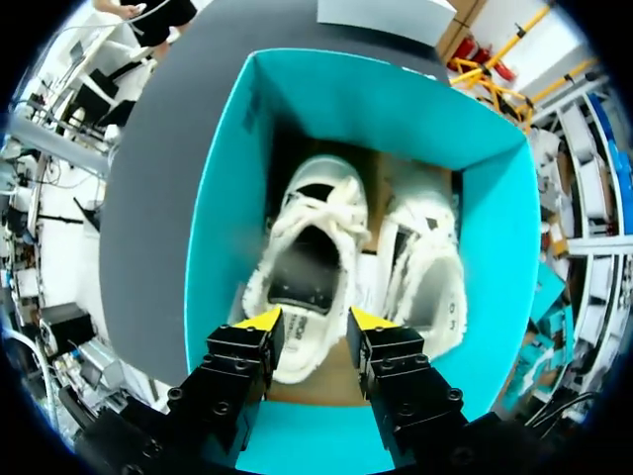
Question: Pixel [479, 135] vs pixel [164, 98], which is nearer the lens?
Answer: pixel [479, 135]

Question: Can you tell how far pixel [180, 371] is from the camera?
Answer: 24.1 centimetres

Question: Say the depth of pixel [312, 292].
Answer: 17.5 centimetres

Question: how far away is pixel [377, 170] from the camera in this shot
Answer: 26.1 centimetres

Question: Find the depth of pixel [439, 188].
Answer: 26.0 centimetres

